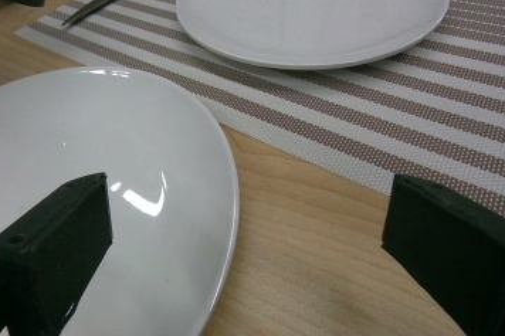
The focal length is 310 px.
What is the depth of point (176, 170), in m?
0.158
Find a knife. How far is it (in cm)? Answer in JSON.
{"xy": [88, 10], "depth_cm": 28.9}
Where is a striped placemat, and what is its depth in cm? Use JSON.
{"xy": [413, 114], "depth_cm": 17.6}
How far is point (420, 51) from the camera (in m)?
0.208
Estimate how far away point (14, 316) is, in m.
0.059
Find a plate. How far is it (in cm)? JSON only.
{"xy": [275, 31], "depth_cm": 23.3}
